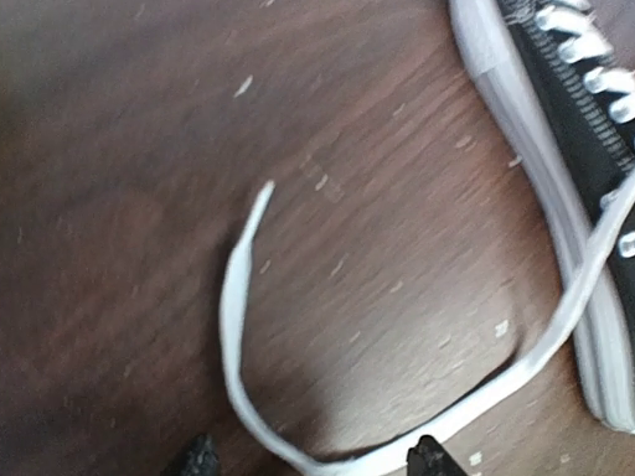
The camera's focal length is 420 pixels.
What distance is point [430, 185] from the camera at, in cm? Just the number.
15.3
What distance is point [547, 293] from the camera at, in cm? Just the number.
15.8
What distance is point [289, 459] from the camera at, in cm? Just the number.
11.9
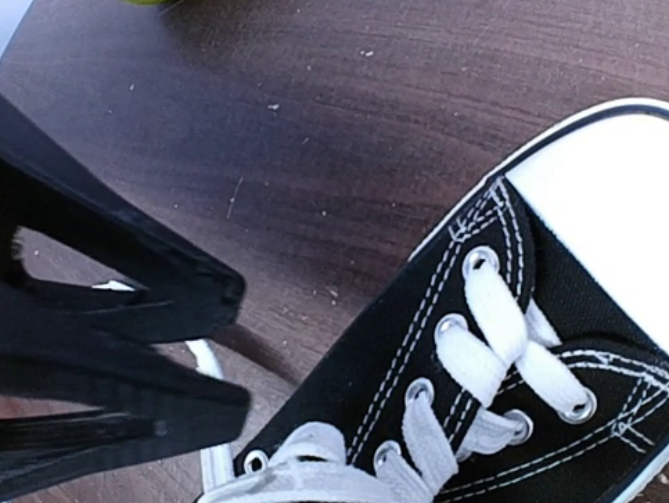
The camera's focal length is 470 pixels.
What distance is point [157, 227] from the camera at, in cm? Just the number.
9.3
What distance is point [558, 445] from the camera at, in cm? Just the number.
9.6
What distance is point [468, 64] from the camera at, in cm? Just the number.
16.2
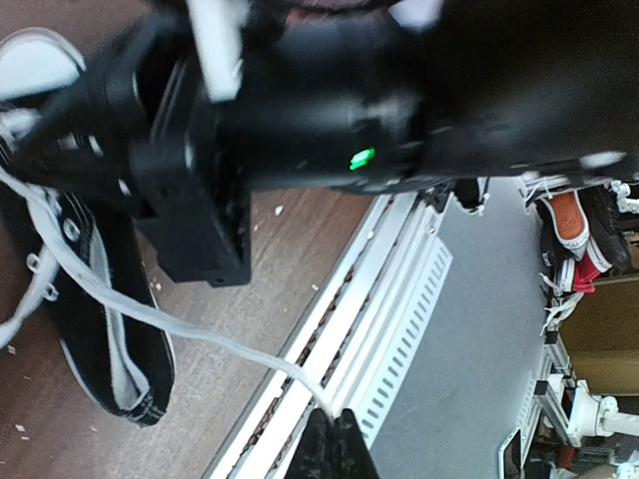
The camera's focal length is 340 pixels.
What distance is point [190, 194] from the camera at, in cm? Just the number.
6.0
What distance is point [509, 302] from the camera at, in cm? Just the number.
47.6
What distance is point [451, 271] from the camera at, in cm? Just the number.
38.4
